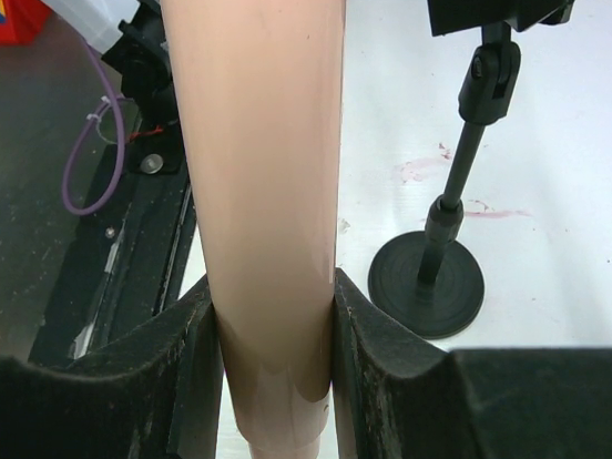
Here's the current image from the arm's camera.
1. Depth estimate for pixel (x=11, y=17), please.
25.9 inches
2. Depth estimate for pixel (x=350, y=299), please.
4.4 inches
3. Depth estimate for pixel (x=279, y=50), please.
2.7 inches
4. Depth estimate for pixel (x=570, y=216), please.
17.8 inches
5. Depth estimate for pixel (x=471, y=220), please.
18.2 inches
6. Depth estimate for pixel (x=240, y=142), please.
3.0 inches
